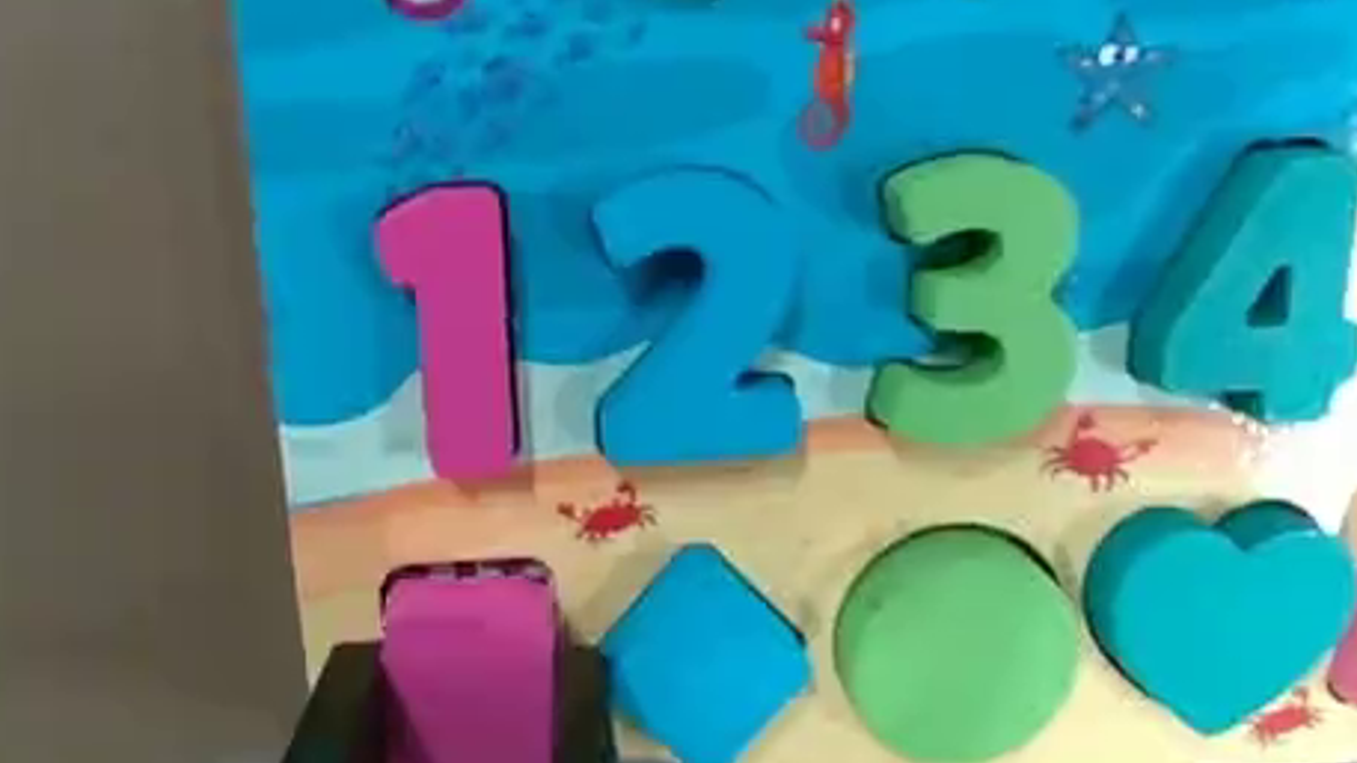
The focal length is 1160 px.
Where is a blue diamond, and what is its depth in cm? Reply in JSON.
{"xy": [705, 651], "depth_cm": 16.5}
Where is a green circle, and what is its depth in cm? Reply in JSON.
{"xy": [951, 639], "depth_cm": 16.6}
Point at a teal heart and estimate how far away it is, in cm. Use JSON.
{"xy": [1212, 613], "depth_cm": 16.6}
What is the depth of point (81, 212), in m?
0.156
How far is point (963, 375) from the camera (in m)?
0.157
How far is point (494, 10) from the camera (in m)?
0.143
